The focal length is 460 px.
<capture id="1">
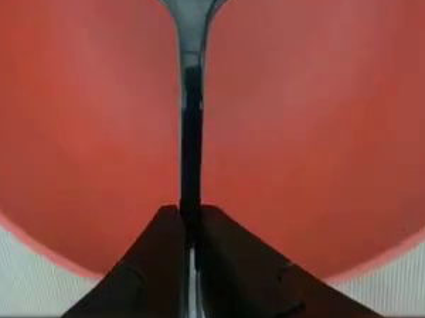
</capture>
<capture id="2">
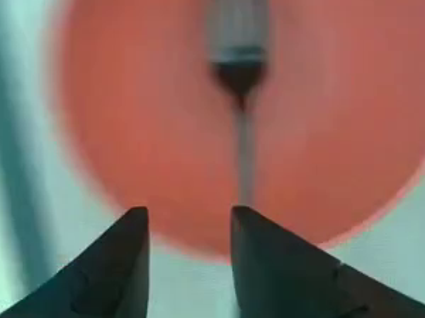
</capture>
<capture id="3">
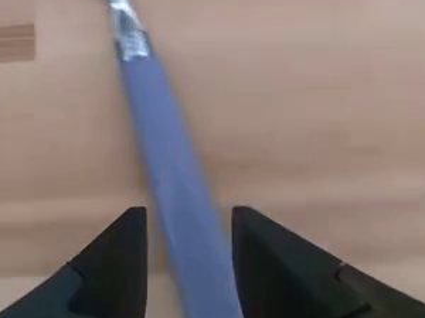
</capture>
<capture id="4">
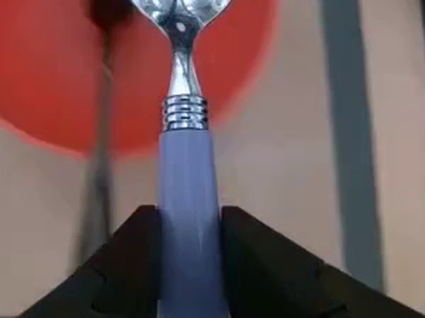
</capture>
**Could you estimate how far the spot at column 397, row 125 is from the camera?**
31.0 cm

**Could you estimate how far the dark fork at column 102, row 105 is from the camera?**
20.8 cm

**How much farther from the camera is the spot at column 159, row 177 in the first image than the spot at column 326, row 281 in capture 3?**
7.9 cm

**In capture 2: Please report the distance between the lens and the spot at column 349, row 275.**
7.4 cm

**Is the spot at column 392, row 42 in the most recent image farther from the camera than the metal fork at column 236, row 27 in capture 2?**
Yes

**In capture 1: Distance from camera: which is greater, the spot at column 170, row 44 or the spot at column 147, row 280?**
The spot at column 170, row 44

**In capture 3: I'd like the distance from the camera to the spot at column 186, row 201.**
13.8 cm

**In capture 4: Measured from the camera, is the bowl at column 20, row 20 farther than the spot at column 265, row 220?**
No

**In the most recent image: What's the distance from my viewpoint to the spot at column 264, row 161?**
28.7 cm

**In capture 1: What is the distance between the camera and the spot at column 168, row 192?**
14.7 cm

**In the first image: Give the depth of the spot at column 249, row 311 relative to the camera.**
6.6 cm

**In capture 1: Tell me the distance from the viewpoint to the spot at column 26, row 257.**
20.1 cm

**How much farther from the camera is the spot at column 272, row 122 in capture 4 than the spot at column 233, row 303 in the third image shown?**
15.2 cm

